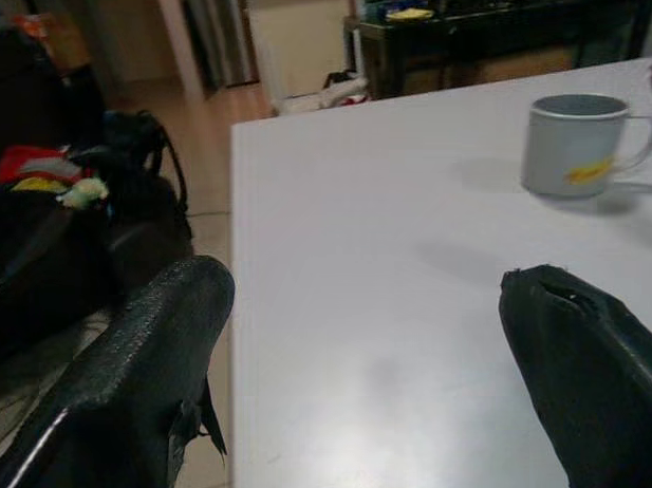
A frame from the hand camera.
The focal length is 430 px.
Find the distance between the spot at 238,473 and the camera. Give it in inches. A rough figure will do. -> About 8 inches.
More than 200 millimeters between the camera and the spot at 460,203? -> yes
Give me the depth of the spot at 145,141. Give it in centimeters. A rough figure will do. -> About 122 centimeters.
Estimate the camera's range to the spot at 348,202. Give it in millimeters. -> Roughly 432 millimeters from the viewpoint.
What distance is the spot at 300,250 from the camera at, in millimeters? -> Looks like 369 millimeters.
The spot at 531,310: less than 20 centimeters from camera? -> yes
